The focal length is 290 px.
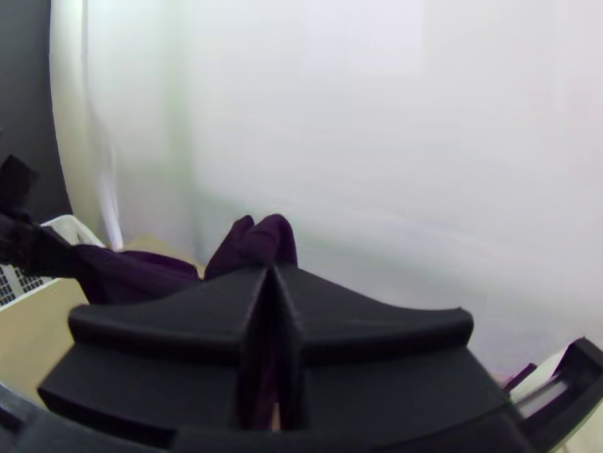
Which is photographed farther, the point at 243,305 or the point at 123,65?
the point at 123,65

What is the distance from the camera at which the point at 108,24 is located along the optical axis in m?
0.590

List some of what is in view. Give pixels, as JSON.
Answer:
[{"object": "shirt", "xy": [141, 273]}]

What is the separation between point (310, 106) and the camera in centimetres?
47.2

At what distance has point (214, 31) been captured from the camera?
477mm

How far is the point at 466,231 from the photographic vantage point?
1.413 feet

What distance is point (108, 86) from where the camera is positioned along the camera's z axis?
0.700m

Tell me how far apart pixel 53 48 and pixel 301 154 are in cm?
144.0

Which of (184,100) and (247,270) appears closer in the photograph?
(247,270)

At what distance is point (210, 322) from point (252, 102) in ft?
1.786

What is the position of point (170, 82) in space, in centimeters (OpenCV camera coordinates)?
(-31.7, -34.7, 58.5)

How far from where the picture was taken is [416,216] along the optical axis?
1.529 ft

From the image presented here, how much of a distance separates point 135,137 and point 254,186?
451 mm

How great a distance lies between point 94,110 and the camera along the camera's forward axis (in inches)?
30.94

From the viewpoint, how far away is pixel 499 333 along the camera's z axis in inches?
18.02

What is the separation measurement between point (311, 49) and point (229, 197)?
377 mm

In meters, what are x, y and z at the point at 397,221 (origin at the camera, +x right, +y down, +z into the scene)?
(0.169, -0.005, 0.488)

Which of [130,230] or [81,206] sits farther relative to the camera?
[81,206]
